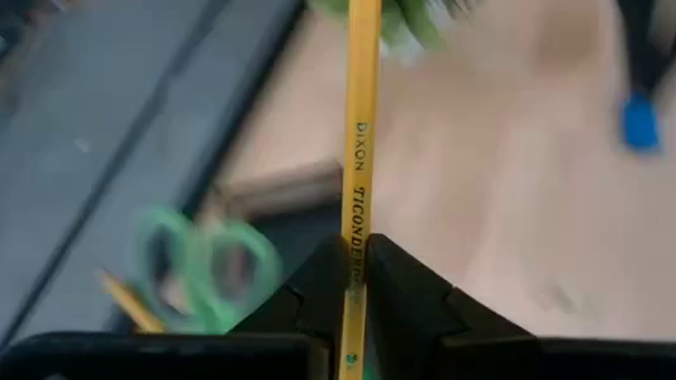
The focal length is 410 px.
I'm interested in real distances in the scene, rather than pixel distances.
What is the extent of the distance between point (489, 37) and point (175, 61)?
76.23 inches

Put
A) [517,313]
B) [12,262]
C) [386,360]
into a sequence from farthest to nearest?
[12,262] > [517,313] > [386,360]

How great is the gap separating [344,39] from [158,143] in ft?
5.064

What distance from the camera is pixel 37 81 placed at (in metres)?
2.315

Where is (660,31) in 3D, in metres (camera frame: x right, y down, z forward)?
(0.124, -0.061, 0.161)

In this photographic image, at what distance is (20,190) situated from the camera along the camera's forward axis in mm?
1892

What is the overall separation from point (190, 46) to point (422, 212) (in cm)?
201.3

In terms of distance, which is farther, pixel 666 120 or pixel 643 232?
pixel 666 120

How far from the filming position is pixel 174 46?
2053 millimetres

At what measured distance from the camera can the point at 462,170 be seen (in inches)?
12.95

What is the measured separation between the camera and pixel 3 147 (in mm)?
2114

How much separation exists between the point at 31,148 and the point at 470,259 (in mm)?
2430

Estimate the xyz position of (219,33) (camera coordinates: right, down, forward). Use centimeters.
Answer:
(-58.6, -77.2, 197.8)

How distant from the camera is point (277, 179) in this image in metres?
0.376

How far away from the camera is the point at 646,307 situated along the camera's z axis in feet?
0.836

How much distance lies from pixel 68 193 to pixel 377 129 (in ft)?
6.207

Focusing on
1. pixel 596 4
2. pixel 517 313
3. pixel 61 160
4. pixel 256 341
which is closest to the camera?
pixel 256 341

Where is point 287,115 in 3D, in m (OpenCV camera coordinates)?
(-0.051, -0.074, 0.408)

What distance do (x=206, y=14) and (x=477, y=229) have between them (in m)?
2.180

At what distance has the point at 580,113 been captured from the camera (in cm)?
32.2

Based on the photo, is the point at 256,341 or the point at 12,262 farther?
the point at 12,262

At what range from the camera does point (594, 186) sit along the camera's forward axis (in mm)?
295

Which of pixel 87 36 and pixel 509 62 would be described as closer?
pixel 509 62
